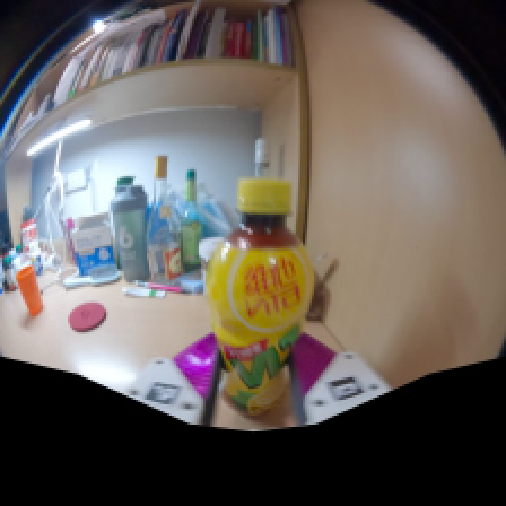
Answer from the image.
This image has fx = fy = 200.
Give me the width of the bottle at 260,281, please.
48 mm

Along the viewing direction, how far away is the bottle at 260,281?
81 mm

